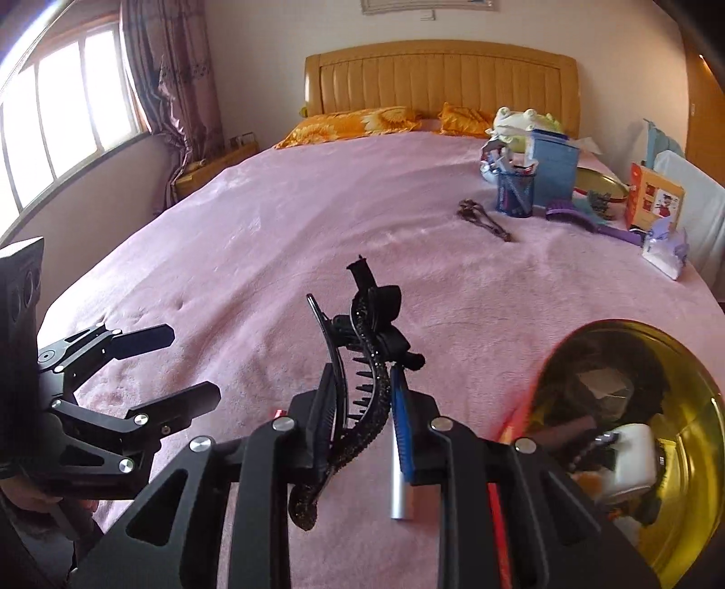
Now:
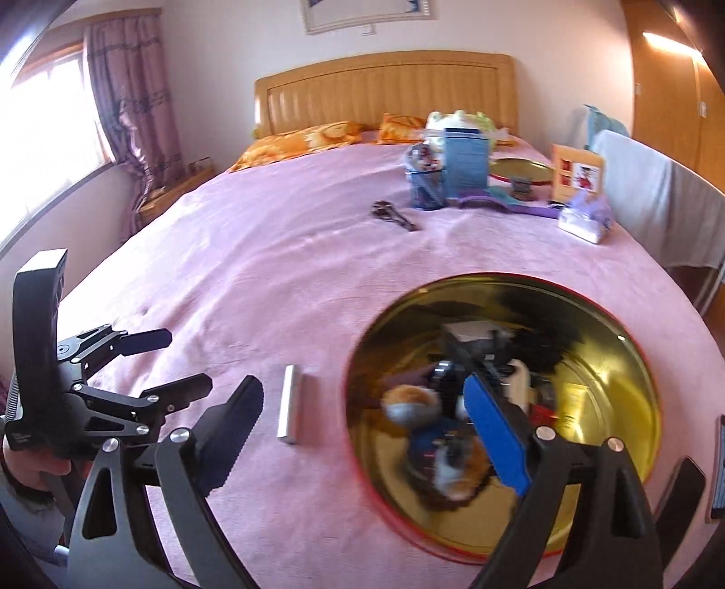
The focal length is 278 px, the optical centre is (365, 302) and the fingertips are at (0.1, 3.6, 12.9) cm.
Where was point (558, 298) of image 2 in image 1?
[670, 351]
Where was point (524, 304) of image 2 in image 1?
[641, 354]
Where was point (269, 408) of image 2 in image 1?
[372, 472]
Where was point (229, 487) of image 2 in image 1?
[323, 575]
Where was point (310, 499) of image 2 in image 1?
[428, 585]
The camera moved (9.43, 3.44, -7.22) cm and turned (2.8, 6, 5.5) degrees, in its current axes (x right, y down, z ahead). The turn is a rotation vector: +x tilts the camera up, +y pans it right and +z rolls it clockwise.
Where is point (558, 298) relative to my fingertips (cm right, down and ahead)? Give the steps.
Match in image 1: (670, 351)
Lens distortion: too large to triangulate
Depth ≈ 23.9 cm
Right of the camera ≈ 20.2 cm
Down from the camera ≈ -0.4 cm
Offset = (right, down, depth) − fingertips = (20.2, -0.4, 23.9) − (0.1, 3.6, 12.9) = (20.1, -4.0, 11.0) cm
Would the fingertips close on that exact spot? no
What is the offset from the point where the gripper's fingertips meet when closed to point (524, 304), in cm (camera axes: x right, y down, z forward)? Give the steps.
Match in image 1: (641, 354)
Lens distortion: too large to triangulate
Depth ≈ 26.9 cm
Right of the camera ≈ 17.3 cm
Down from the camera ≈ 0.2 cm
Offset = (right, down, depth) − fingertips = (17.3, 0.2, 26.9) − (0.1, 3.6, 12.9) = (17.2, -3.4, 14.0) cm
Would the fingertips close on that exact spot? no
